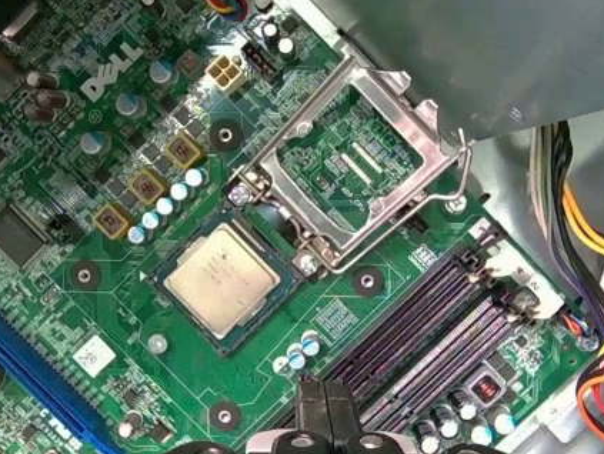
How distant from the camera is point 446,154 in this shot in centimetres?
17.8

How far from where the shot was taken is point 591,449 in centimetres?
22.8

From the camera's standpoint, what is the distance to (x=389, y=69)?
0.20 metres

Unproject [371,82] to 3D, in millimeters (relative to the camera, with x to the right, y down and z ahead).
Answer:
(22, -46, 178)

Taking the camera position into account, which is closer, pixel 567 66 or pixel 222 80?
pixel 567 66

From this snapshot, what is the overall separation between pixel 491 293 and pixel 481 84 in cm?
9.0

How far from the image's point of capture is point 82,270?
0.21m

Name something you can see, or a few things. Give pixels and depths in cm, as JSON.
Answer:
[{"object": "green circuit board", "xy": [176, 371], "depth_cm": 21.4}, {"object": "cpu", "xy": [229, 279], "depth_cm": 20.5}]

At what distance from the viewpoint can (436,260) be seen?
209mm

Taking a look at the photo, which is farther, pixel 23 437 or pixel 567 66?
pixel 23 437

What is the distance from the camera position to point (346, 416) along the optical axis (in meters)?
0.13

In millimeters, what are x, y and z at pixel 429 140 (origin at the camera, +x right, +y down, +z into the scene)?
(40, -27, 179)

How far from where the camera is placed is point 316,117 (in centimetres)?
20.6

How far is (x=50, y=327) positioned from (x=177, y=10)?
0.13 meters

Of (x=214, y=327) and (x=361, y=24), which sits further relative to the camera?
(x=214, y=327)

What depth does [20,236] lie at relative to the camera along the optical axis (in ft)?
0.69

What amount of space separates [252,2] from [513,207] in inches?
4.87

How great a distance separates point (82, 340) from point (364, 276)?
0.360 ft
